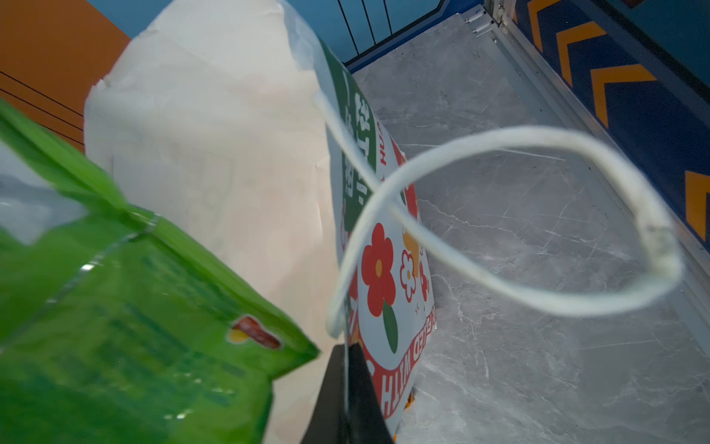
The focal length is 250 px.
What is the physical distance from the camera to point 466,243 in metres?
0.341

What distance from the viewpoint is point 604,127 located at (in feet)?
1.193

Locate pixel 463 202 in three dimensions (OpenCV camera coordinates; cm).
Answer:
(16.8, -1.7, 35.9)

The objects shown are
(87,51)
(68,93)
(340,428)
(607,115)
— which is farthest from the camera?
(68,93)

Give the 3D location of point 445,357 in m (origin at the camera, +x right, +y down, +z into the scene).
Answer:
(0.123, 0.167, 0.309)

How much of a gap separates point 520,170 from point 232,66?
1.221ft

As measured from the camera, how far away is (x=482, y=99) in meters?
0.397

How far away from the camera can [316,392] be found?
156 mm

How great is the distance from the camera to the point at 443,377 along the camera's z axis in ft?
0.999

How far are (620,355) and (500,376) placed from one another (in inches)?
4.52

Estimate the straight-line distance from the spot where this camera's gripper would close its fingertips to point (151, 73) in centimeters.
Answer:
16.3

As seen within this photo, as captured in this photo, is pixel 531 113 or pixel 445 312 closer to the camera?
pixel 445 312

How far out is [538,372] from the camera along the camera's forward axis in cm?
27.4

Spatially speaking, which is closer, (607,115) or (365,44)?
(607,115)

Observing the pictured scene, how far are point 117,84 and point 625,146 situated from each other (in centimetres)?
55.0

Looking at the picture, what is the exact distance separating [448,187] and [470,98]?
15.1cm

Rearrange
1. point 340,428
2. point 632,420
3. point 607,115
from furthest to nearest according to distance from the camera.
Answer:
1. point 607,115
2. point 632,420
3. point 340,428

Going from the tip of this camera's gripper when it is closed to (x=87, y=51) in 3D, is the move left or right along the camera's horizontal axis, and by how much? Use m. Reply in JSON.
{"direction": "left", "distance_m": 0.419}

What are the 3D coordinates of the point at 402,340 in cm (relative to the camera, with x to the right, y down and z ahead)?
(3.5, 7.3, 15.4)

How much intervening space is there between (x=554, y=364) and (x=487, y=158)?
0.818 ft

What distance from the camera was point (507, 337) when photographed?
29.3cm

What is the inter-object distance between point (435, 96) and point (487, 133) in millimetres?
112

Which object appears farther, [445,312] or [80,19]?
[80,19]

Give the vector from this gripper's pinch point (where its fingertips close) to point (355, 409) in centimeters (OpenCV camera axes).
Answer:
(0.3, -0.3, -3.0)

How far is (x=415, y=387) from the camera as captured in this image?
31.1 centimetres

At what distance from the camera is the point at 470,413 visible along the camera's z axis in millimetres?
284

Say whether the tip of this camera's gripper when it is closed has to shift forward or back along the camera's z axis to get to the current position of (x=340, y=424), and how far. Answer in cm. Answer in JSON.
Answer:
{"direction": "back", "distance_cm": 3.3}
